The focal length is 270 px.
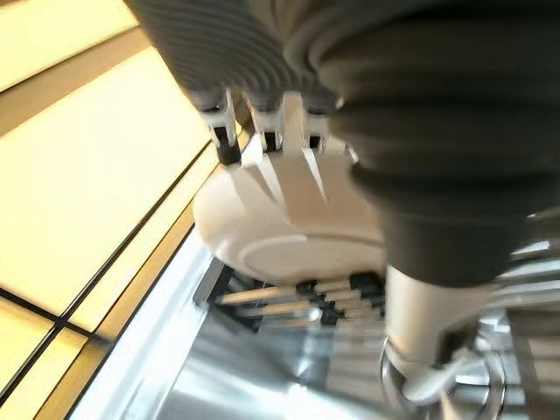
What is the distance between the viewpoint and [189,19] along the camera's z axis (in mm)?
66

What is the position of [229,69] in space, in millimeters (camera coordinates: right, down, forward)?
(-16, -46, 79)

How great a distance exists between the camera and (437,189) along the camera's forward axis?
0.197 ft

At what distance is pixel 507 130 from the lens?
5.0cm

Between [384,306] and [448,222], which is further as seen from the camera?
[384,306]

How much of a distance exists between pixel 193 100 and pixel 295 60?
0.056 meters

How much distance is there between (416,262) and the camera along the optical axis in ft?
0.263

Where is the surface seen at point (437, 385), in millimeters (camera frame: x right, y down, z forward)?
(72, 75, 128)

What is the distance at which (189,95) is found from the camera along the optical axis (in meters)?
0.102

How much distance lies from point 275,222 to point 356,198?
3.8 centimetres

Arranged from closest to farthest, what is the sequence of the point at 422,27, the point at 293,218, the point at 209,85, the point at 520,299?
the point at 422,27, the point at 209,85, the point at 293,218, the point at 520,299

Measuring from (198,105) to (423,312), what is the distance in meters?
0.115

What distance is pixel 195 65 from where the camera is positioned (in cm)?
8.3

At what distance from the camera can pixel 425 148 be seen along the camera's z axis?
0.056 m

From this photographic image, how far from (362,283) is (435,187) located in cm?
10.6

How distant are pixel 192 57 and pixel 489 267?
101 millimetres

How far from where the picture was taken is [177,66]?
8.6 cm

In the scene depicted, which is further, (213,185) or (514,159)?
(213,185)

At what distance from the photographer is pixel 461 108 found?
0.164ft

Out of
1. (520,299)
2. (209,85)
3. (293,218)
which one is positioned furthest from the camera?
(520,299)

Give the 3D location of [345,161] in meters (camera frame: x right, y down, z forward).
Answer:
(0.027, -0.029, 0.122)

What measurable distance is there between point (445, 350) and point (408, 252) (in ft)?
0.199

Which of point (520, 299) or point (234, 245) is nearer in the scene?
point (234, 245)
